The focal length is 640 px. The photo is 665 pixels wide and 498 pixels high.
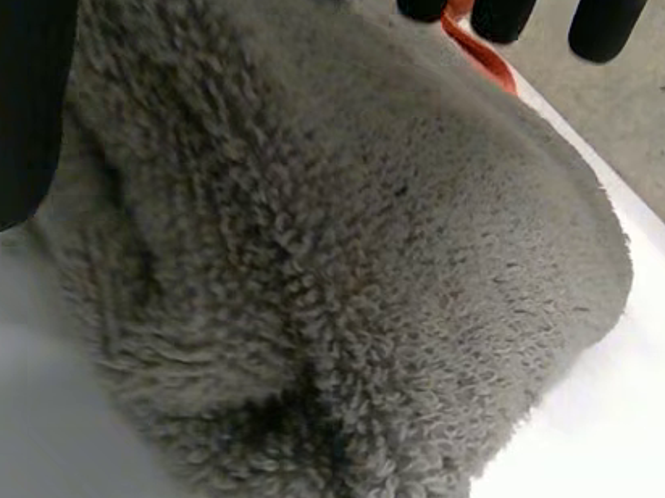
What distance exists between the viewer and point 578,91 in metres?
0.750

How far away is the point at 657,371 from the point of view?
0.301 m

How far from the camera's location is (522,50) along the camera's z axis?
2.637 feet

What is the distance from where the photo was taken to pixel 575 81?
2.472 feet
